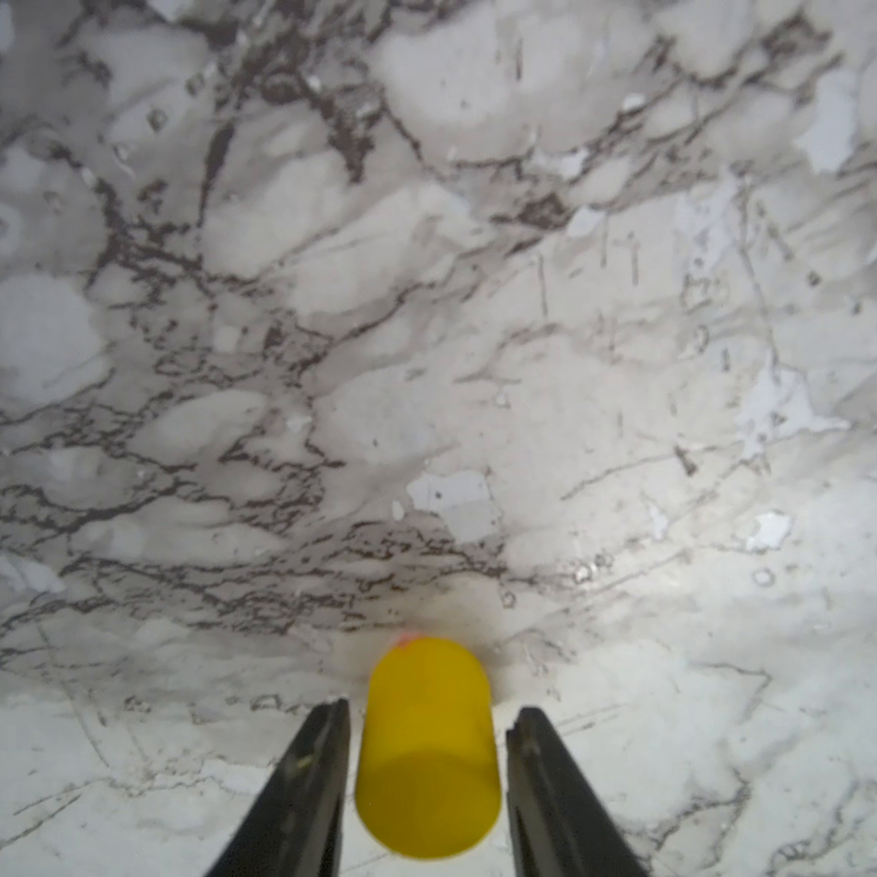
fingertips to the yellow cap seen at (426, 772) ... 1.4cm.
